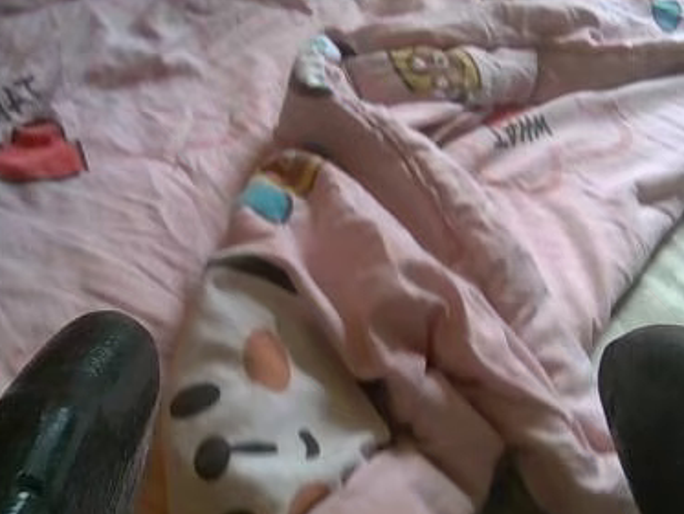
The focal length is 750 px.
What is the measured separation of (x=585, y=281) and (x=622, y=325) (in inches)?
1.71

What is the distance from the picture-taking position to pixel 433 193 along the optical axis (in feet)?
1.45

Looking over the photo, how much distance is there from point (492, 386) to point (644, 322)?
0.692ft

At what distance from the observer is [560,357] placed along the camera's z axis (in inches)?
15.96

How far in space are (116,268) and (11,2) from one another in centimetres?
33.9

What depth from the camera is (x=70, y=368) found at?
82mm

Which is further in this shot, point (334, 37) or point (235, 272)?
point (334, 37)

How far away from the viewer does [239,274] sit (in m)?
0.36

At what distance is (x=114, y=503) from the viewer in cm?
8.0

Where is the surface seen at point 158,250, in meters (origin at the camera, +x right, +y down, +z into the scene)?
(-0.116, -0.003, 0.458)

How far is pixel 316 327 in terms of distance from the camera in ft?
1.19

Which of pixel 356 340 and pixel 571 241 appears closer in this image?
pixel 356 340

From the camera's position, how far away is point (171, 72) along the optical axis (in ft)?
1.98

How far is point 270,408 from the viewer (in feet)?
1.07

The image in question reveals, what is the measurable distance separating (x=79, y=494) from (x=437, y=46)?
0.58 meters

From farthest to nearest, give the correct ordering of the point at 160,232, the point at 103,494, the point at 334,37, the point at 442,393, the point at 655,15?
the point at 655,15
the point at 334,37
the point at 160,232
the point at 442,393
the point at 103,494

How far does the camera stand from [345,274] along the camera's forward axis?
14.53 inches

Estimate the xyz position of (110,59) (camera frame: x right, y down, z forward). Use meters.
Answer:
(-0.181, -0.152, 0.578)

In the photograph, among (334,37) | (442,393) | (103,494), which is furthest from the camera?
(334,37)

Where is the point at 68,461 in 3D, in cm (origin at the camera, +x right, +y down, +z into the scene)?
(-2.5, 1.9, 6.6)

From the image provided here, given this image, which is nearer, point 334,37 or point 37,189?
point 37,189

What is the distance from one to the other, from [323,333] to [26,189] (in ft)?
0.79
